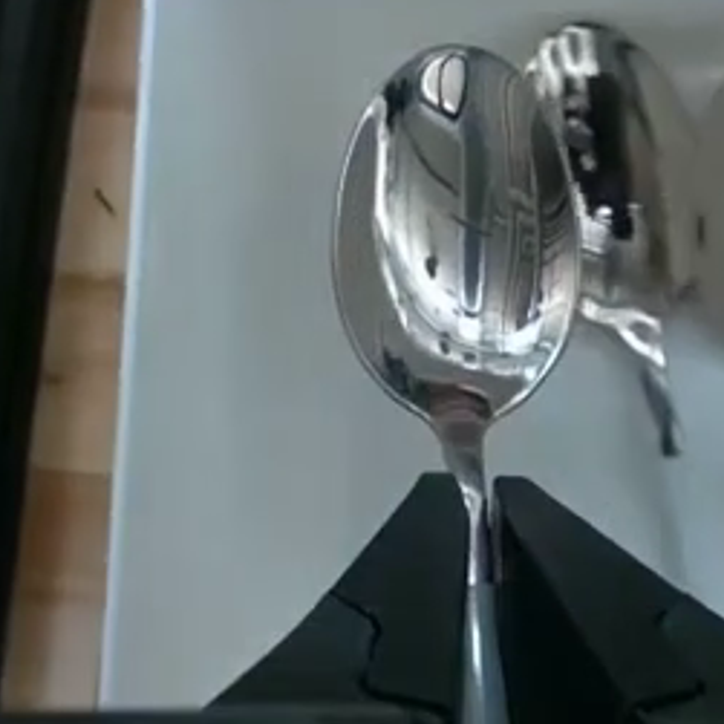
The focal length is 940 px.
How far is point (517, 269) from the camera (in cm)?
12.0
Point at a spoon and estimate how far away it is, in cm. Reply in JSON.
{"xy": [604, 87], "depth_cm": 15.7}
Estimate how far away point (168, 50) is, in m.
0.120
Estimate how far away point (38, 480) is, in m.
0.205
